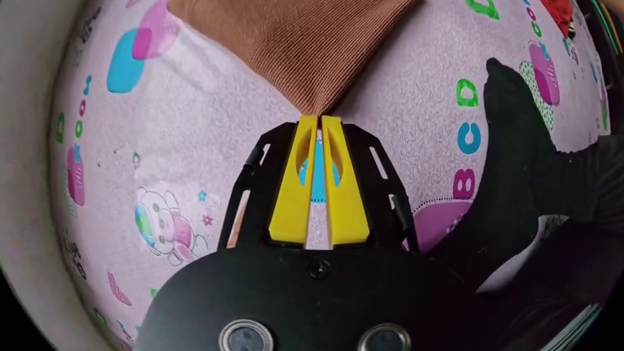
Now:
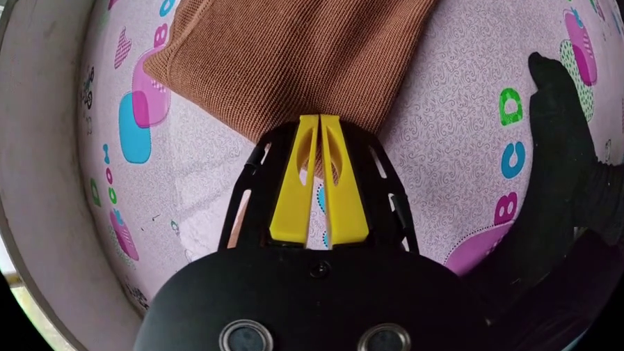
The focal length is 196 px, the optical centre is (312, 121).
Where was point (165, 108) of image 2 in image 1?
[168, 43]
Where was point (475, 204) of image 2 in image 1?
[433, 169]
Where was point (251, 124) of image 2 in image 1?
[253, 48]
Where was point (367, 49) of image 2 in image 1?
[354, 20]
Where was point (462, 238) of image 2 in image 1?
[422, 203]
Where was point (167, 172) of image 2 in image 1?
[149, 101]
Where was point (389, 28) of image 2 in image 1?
[373, 11]
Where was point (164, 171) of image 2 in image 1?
[146, 100]
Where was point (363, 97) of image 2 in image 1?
[345, 50]
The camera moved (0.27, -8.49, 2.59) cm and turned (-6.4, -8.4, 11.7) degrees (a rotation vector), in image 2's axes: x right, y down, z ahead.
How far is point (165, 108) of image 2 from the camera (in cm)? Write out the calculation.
Same point in image 1: (168, 43)
Lens distortion: too large to triangulate
Depth by eye ≈ 23.4 cm
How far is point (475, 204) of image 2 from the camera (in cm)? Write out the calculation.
Same point in image 1: (433, 169)
Lens distortion: too large to triangulate
Depth by eye ≈ 15.1 cm
